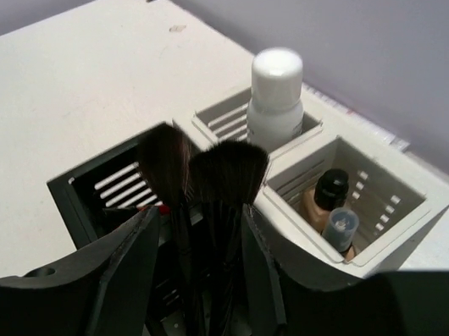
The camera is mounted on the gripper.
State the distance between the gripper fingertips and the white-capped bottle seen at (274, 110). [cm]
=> Around 12.3 cm to the white-capped bottle seen at (274, 110).
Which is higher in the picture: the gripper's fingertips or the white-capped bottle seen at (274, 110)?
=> The white-capped bottle seen at (274, 110) is higher in the picture.
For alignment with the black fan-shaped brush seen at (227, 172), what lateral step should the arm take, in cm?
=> It comes to 1.4 cm right.
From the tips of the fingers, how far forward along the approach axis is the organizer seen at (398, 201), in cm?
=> Still 5.2 cm.
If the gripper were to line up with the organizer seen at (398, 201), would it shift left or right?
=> Going by the photo, right.
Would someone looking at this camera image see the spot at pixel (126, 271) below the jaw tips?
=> Yes.
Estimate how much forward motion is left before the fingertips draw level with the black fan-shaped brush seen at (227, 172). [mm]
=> Something like 42 mm.
